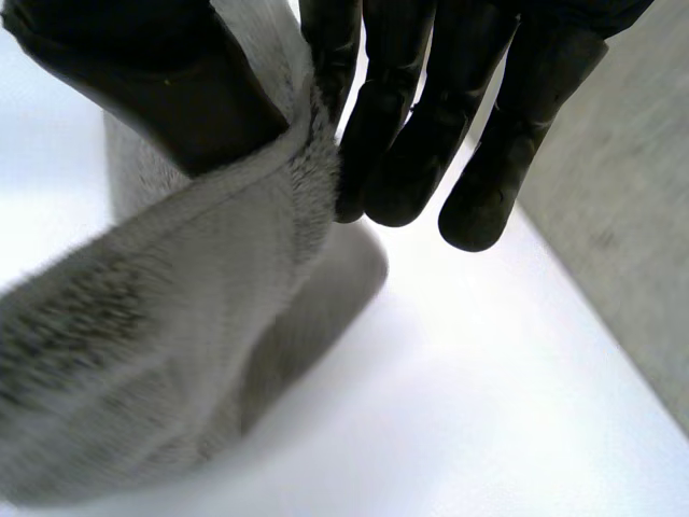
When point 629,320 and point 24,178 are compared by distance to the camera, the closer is point 24,178.
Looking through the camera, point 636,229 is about 55.7 centimetres away.
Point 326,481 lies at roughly 32.3 centimetres from the camera.
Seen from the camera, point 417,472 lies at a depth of 35.8 centimetres.
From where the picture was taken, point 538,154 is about 63.6 centimetres away.
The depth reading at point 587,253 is 60.7 centimetres.
